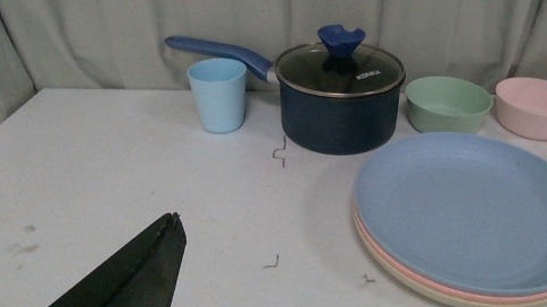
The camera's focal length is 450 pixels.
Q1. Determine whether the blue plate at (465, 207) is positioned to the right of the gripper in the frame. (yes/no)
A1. Yes

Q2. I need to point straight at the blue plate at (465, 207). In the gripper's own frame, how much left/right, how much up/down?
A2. Right: 14.7 centimeters; down: 24.5 centimeters

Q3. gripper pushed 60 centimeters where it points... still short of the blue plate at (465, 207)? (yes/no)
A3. No

